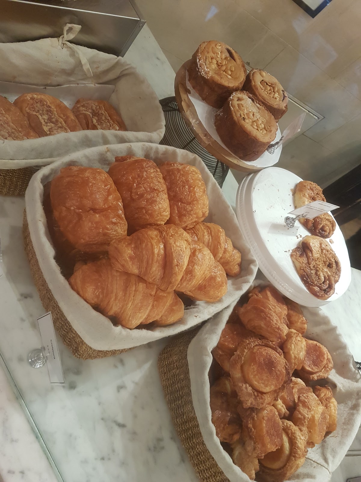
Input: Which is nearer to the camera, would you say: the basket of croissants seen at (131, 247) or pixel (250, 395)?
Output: basket of croissants seen at (131, 247)
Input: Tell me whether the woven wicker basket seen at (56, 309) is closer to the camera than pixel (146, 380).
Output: Yep
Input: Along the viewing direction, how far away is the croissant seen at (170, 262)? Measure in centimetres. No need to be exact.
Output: 54
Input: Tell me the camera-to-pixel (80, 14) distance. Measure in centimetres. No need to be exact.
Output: 73
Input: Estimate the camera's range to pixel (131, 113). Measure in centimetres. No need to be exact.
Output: 84
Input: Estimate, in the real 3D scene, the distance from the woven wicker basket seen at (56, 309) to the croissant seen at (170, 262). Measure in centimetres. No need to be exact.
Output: 16
